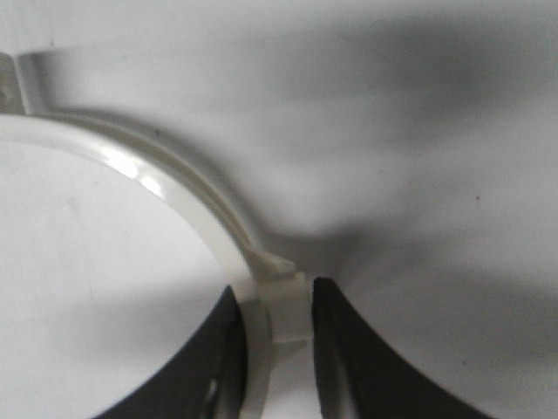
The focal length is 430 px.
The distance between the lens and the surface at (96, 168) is 129 mm.
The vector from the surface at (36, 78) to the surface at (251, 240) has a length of 78 mm.
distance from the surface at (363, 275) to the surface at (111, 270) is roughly 80 mm
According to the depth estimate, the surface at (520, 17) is 125 mm from the camera.
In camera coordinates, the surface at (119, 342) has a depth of 141 mm.
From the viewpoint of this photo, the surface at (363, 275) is 139 mm away.
